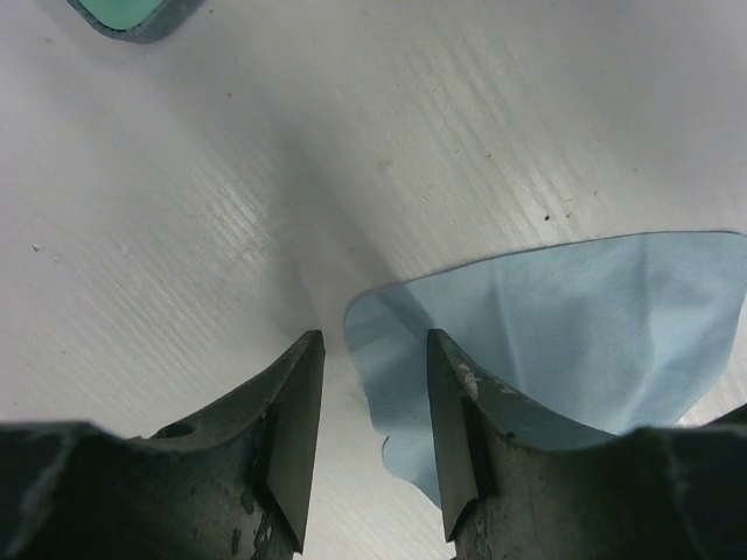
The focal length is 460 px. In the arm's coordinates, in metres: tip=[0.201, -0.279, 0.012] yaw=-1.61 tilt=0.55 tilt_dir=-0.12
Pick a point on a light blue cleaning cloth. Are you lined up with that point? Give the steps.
Light blue cleaning cloth: at (613, 331)
Spot straight below the gripper: (373, 336)
Offset right in the image ≈ 0.082 m
Offset up in the image ≈ -0.002 m
Image right, in the arm's axes = (cos(yaw), sin(yaw)) = (cos(-1.61), sin(-1.61)) = (-0.039, -0.999)
Image up, in the arm's axes = (-sin(yaw), cos(yaw)) = (0.999, -0.039)
Move = offset right · image right + offset up · image up = 0.082 · (-0.039, -0.999) + (-0.002) · (0.999, -0.039) = (-0.005, -0.082) m
Target = tip + move = (0.201, -0.279) + (-0.005, -0.082) = (0.196, -0.361) m
Distance to move = √((-0.005)² + (-0.082)²) = 0.082 m
Lined up (within 0.02 m)? 0.082 ≥ 0.02, so no
